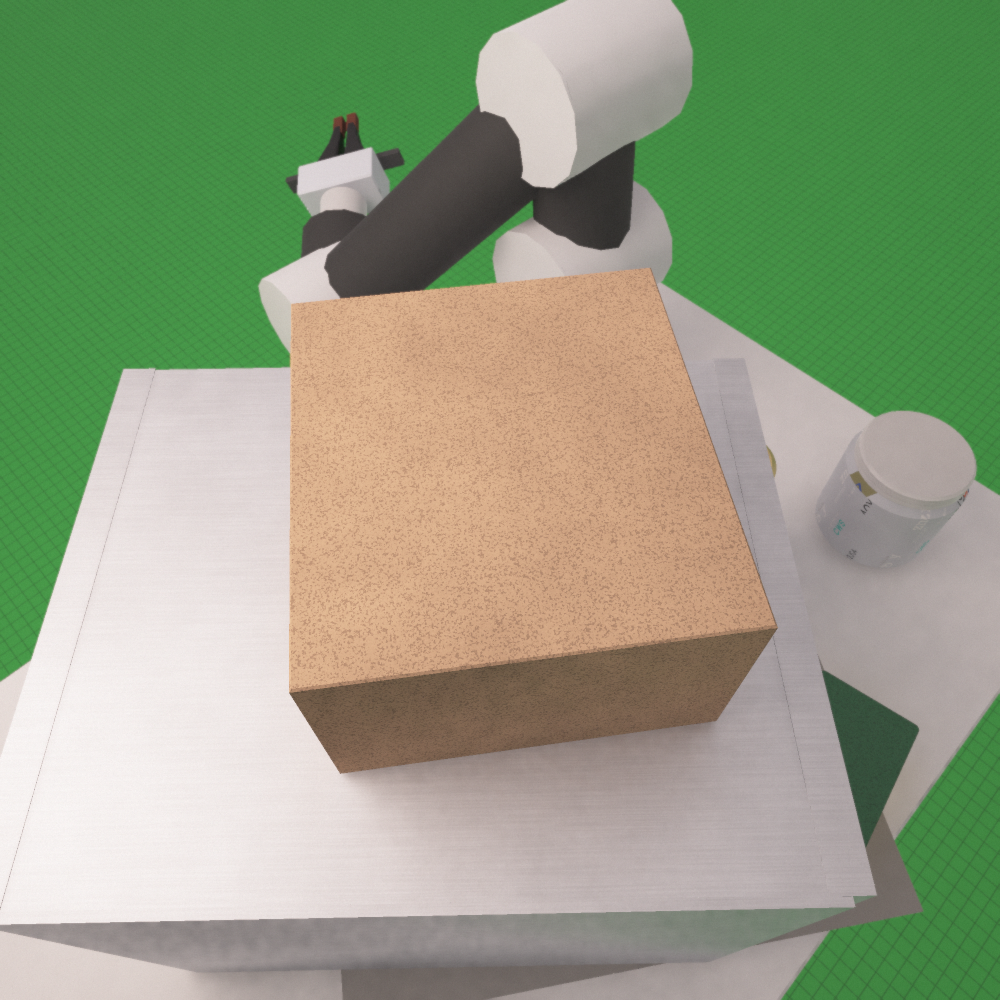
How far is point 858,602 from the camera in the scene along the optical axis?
0.628 metres

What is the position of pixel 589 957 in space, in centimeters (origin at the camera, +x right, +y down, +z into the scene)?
(4.9, 25.2, 44.9)

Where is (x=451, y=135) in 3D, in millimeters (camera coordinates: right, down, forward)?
(-33, -245, 548)

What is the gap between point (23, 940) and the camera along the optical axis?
0.505 metres

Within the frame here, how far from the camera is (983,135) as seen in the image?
2.378m

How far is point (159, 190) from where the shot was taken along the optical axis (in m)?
2.265

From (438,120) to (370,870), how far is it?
2496 mm

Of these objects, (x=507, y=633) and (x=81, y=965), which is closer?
(x=507, y=633)

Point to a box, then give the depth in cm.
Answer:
(507, 523), 26.9 cm

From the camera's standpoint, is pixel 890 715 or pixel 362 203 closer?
pixel 890 715

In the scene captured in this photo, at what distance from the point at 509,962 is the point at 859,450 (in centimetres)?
41.3

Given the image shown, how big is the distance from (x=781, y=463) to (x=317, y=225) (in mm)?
441

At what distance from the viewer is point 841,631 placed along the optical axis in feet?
2.018

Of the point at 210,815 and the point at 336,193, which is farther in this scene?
the point at 336,193

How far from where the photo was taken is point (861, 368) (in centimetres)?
188.3

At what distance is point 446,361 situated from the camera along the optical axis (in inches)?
12.16

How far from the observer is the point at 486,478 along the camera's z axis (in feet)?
0.916

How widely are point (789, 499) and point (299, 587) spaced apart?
0.523 metres
